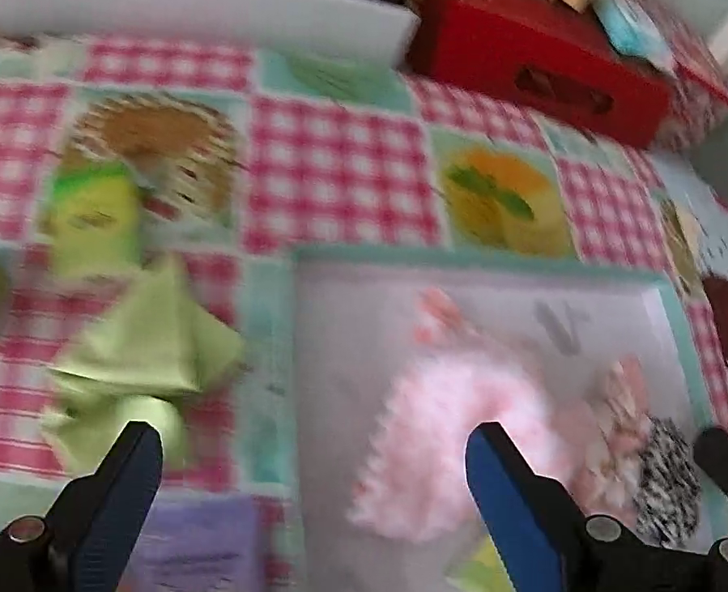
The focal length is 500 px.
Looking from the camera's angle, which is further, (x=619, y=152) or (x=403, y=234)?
(x=619, y=152)

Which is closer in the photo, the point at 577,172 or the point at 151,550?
the point at 151,550

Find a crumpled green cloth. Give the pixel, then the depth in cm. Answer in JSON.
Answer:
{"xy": [142, 351], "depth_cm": 20.6}

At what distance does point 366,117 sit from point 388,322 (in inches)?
6.14

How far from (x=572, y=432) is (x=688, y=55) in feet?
2.15

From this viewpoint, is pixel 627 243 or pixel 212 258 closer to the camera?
pixel 212 258

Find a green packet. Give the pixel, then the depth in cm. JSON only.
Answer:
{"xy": [95, 222], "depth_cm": 22.0}

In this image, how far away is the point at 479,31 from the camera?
429mm

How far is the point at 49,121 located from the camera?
258 mm

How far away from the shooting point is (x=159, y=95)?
0.952 ft

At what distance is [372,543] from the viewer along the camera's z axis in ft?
0.70

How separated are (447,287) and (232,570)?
7.60 inches

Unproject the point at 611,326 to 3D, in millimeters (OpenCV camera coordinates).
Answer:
(179, 21, 327)

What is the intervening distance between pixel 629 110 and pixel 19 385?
25.67 inches

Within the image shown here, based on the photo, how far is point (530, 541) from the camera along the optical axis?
77 mm

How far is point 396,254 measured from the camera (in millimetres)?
262

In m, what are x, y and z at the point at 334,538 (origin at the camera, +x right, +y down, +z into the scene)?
(-0.012, 0.112, 0.210)

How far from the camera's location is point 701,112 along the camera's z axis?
0.59 metres

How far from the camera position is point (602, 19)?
0.51 m
